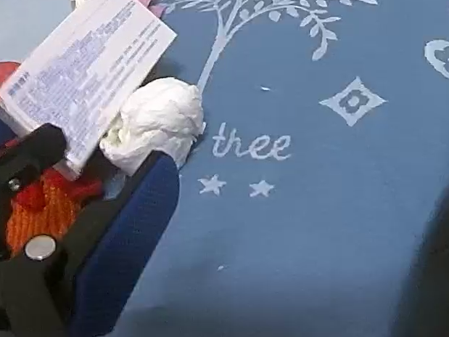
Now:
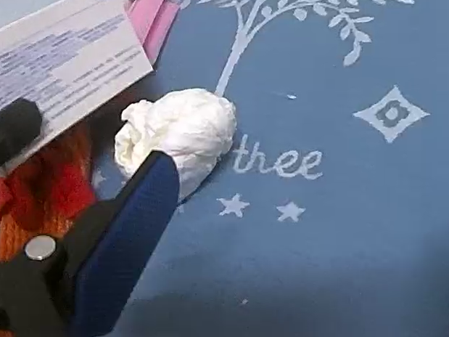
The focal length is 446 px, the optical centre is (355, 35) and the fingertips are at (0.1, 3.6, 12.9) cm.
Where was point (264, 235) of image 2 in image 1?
[238, 209]
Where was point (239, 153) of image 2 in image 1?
[217, 139]
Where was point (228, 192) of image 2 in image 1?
[208, 173]
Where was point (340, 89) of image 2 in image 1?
[308, 81]
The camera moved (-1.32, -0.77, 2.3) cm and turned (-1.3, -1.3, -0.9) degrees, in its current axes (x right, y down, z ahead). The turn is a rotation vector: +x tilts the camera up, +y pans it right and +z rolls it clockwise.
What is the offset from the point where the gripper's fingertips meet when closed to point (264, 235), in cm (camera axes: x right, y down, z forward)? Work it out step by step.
In image 1: (238, 209)
Lens distortion: significant, but it mostly cancels in the depth
Without the rotation = (238, 209) rotated by (1.3, 1.3, 0.9) degrees = (247, 195)
Shift in y = 195 - 235 = -40 px
Pixels from centre = 195 - 35 = 160 px
Depth = (focal length * move down - pixels from centre * move ahead) / shift = (446 * (-0.77) - 160 * 2.3) / (-40) = (-343.42 - 368) / (-40) = -711.42 / (-40) = 17.8 cm
Right of the camera: about -4.0 cm
Down from the camera: about 8.7 cm
From the fingertips = (right, down, depth) - fingertips = (-4.0, 8.7, 17.8) - (0.1, 3.6, 12.9) = (-4.1, 5.1, 4.9) cm
Between the fingers? no
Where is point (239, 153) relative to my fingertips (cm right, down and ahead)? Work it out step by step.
In image 1: (217, 139)
Lens distortion: significant, but it mostly cancels in the depth
Without the rotation = (217, 139) rotated by (1.3, 1.3, 0.9) degrees = (227, 126)
Shift in y = 126 - 153 = -27 px
Pixels from centre = 126 - 35 = 91 px
Depth = (focal length * move down - pixels from centre * move ahead) / shift = (446 * (-0.77) - 91 * 2.3) / (-27) = (-343.42 - 209.3) / (-27) = -552.72 / (-27) = 20.5 cm
Right of the camera: about -5.6 cm
Down from the camera: about 5.7 cm
From the fingertips = (right, down, depth) - fingertips = (-5.6, 5.7, 20.5) - (0.1, 3.6, 12.9) = (-5.7, 2.1, 7.6) cm
Between the fingers? no
